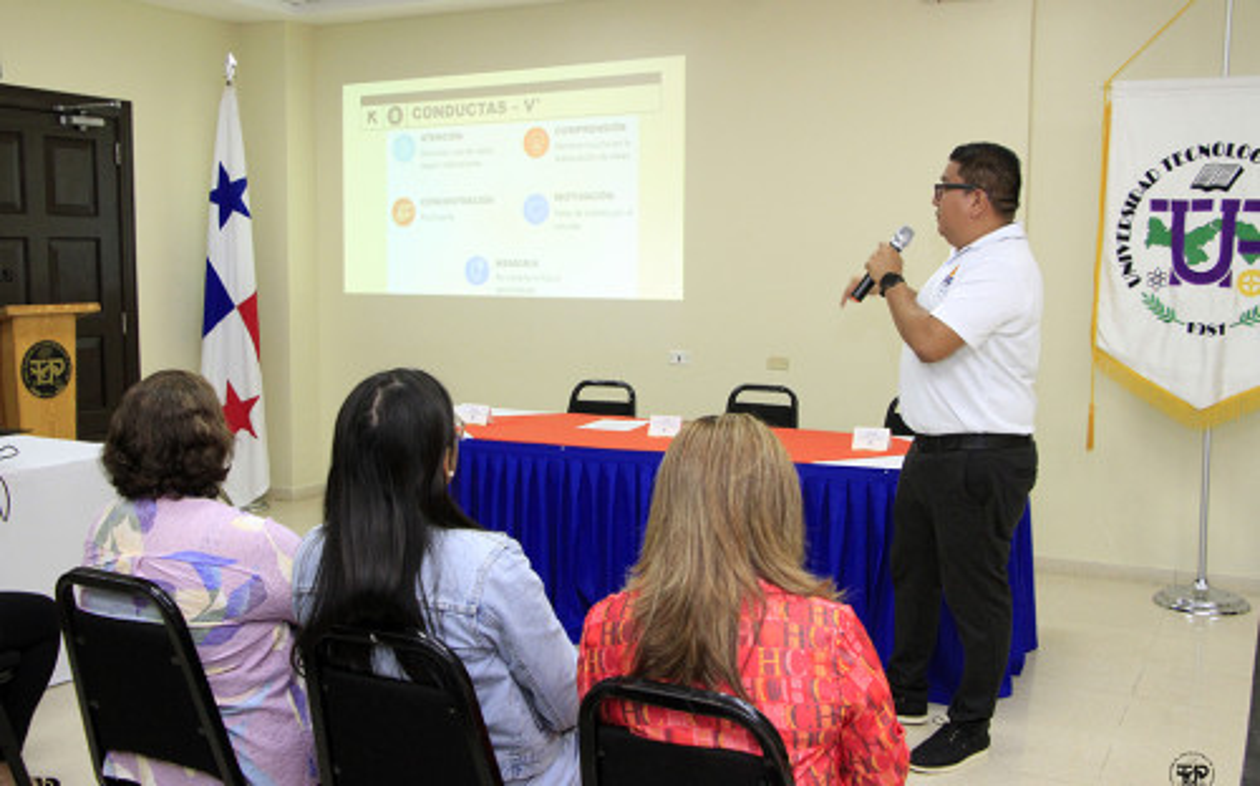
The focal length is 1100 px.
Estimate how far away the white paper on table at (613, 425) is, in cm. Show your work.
Edge pixels: (585, 423), (645, 426)
Actual size ≈ 23.2 cm
Size in pixels = sqrt((645 - 585)^2 + (426 - 423)^2) = 60 px
Depth = focal length * actual size / size in pixels = 1100 * 23.2 / 60 = 425.3 cm
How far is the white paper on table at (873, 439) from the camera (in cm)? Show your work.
Edge pixels: (852, 439), (890, 440)
Actual size ≈ 13.1 cm
Size in pixels = sqrt((890 - 852)^2 + (440 - 439)^2) = 38 px
Depth = focal length * actual size / size in pixels = 1100 * 13.1 / 38 = 379.2 cm
